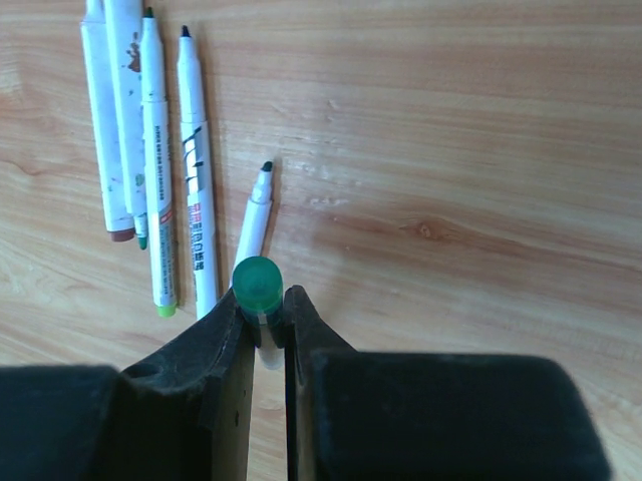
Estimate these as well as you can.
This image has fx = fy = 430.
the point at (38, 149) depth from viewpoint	21 cm.
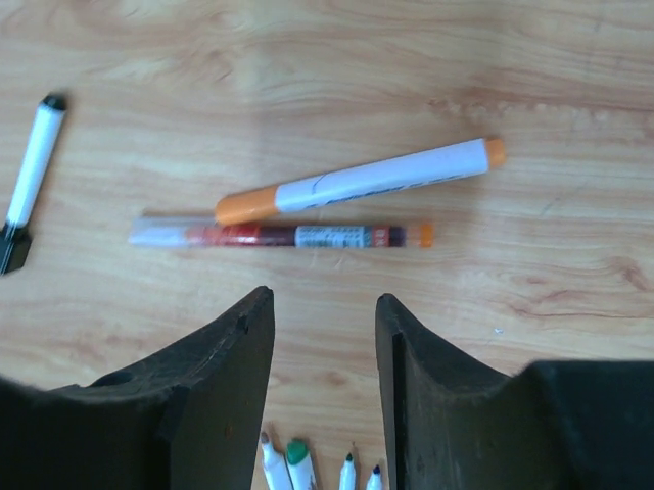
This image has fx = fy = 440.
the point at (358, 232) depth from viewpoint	18 cm.
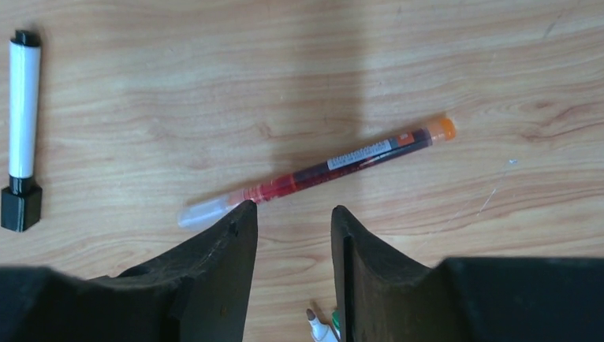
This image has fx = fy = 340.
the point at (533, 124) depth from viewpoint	15 cm.
